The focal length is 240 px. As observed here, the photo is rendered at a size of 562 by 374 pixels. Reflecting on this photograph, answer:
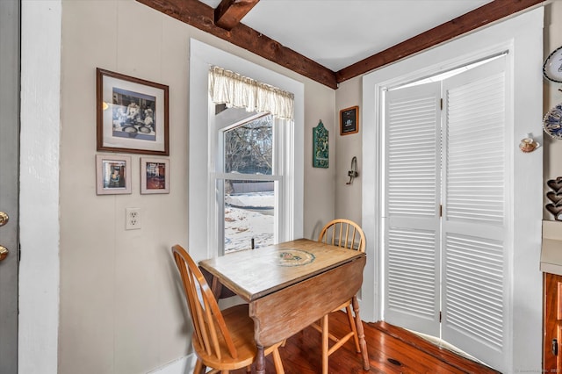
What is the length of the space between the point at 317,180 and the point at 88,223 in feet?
5.93

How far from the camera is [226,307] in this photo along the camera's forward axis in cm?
176

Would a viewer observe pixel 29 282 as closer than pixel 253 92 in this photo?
Yes

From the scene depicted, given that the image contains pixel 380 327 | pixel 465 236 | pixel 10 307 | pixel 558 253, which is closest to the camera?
pixel 10 307

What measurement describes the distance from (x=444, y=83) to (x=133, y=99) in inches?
87.5

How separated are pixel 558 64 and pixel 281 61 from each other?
1771 mm

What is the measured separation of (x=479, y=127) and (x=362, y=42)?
1.14 meters

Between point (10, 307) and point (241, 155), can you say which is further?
point (241, 155)

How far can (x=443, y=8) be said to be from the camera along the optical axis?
1.64 metres

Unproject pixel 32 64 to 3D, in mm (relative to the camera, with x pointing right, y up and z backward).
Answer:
(-1125, 553, -1082)

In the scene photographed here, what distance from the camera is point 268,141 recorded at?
6.97 feet

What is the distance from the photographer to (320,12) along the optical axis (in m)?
1.68

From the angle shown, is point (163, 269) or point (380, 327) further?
point (380, 327)

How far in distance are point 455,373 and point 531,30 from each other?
2221 mm

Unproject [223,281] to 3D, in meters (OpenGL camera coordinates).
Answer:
(-0.30, -0.50, -1.26)

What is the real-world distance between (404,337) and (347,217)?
1103 millimetres

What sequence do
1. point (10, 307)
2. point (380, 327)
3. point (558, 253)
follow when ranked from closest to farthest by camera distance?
1. point (10, 307)
2. point (558, 253)
3. point (380, 327)

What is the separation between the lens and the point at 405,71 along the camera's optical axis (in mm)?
2012

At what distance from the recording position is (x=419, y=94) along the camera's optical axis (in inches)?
79.5

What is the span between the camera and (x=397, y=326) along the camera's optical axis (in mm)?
2137

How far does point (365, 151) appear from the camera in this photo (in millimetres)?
2252

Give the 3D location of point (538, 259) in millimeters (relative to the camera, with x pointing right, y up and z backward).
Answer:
(1528, -429, -1420)

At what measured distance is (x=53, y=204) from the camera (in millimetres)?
1120
